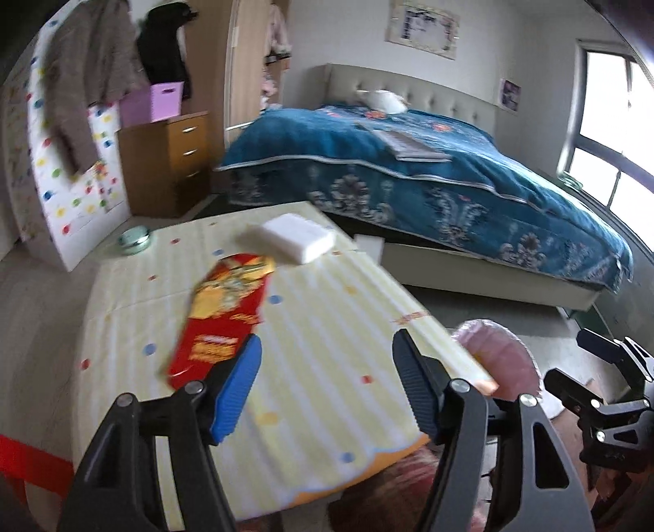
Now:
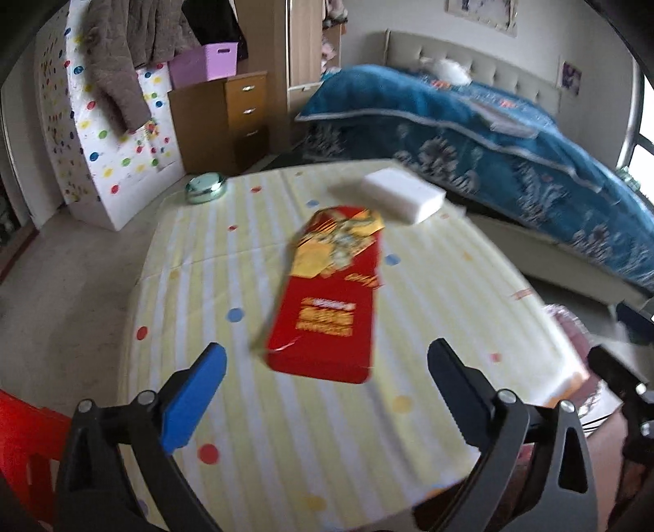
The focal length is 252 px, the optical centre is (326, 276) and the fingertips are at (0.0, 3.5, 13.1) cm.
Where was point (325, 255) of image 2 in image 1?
[218, 299]
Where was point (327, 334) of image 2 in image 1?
[211, 363]
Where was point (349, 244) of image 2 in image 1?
[238, 288]
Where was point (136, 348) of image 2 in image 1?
[81, 376]
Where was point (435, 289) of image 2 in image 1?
[311, 322]
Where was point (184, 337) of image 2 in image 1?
[114, 367]
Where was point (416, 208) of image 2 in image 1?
[301, 250]
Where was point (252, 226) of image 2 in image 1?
[167, 275]
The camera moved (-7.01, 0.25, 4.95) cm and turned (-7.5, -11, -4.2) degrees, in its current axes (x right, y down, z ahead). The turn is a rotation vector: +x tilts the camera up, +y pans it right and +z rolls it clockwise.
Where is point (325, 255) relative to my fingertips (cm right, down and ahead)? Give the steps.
Same point in image 1: (218, 299)
Lens distortion: too large to triangulate
Depth by eye ≈ 24.3 cm
Right of the camera = (x − centre x) × depth / focal length = (325 − 326) × 24.3 / 252 = -0.1 cm
Down from the camera = (y − centre y) × depth / focal length = (255 − 276) × 24.3 / 252 = -2.0 cm
Offset = (right, down, depth) − fingertips = (-0.1, -2.0, 24.3) − (0.0, 3.5, 13.1) = (-0.1, -5.5, 11.2) cm
Between the fingers? no
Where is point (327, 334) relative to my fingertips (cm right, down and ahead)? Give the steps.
Same point in image 1: (211, 363)
Lens distortion: too large to triangulate
Depth by eye ≈ 18.5 cm
Right of the camera = (x − centre x) × depth / focal length = (327 − 326) × 18.5 / 252 = 0.1 cm
Down from the camera = (y − centre y) × depth / focal length = (334 − 276) × 18.5 / 252 = 4.3 cm
Offset = (right, down, depth) − fingertips = (0.1, 4.3, 18.5) − (0.0, 3.5, 13.1) = (0.1, 0.8, 5.4) cm
Between the fingers? no
